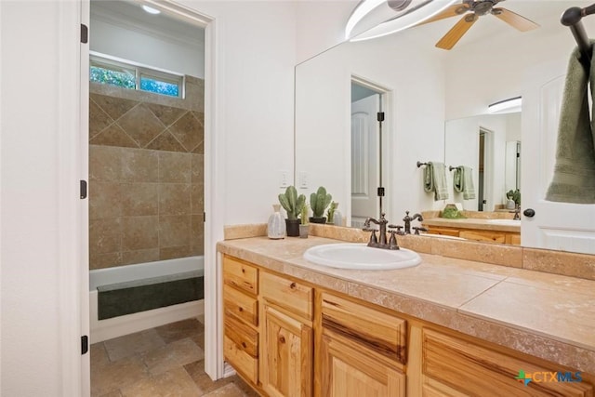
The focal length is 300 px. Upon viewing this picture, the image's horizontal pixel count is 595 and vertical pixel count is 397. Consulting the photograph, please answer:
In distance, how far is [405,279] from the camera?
96 cm

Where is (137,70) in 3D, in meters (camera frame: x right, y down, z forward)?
(-1.59, -1.28, 2.95)

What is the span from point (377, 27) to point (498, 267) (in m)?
1.39

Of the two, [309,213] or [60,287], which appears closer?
[60,287]

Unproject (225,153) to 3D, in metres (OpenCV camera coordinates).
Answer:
(-0.43, -0.27, 1.78)

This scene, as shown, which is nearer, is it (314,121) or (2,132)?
(2,132)

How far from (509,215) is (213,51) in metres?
1.74

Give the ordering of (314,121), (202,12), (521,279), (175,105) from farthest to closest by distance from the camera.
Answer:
(175,105), (314,121), (202,12), (521,279)

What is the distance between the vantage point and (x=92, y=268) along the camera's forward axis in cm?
265

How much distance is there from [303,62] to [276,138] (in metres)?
0.58

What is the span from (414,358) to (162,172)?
2.88 m

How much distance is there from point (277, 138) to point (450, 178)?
1.14m

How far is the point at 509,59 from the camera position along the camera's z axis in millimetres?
1193

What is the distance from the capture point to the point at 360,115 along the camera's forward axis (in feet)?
5.90

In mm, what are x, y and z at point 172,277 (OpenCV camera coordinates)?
(-1056, 667, 2502)

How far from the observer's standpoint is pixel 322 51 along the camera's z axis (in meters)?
1.98

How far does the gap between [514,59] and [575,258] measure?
0.78 m

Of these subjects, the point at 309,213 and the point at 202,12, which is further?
the point at 309,213

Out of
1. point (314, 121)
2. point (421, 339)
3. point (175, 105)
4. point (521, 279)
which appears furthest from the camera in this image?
point (175, 105)

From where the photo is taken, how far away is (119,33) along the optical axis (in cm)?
282

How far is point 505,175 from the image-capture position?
1221 mm

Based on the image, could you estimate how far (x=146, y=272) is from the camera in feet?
9.53

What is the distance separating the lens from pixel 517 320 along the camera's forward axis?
0.65 metres
